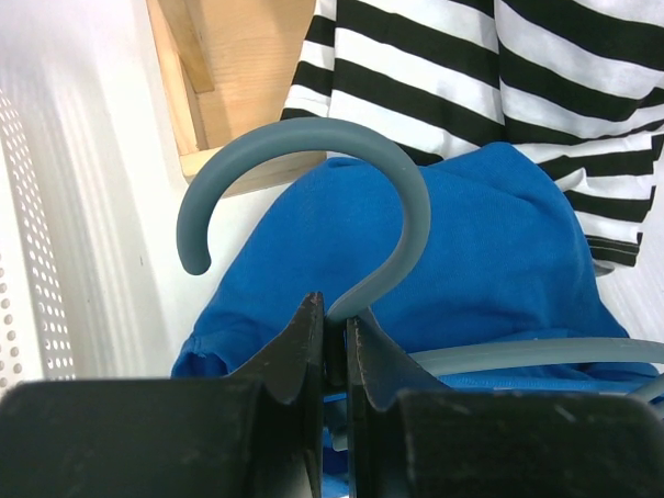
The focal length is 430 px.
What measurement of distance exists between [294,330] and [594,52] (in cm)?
23.6

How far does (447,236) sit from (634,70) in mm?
137

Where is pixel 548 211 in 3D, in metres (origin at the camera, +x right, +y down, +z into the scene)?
(0.139, -0.024, 0.274)

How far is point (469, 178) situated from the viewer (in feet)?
0.90

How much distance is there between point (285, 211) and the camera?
0.955 feet

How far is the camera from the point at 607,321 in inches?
11.96

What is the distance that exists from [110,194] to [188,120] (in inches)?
3.75

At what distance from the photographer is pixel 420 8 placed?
0.28 metres

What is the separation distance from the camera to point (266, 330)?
0.28 metres

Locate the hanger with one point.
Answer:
(304,134)

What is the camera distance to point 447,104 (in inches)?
11.49

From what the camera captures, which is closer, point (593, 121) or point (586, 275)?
point (593, 121)

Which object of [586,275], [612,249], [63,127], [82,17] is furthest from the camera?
[82,17]

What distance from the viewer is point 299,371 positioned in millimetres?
82

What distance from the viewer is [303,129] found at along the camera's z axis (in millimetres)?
85

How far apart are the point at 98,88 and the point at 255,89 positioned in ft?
0.44

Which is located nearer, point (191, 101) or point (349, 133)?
point (349, 133)

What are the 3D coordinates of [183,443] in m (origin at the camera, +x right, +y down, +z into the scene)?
(-0.011, 0.014, 0.031)
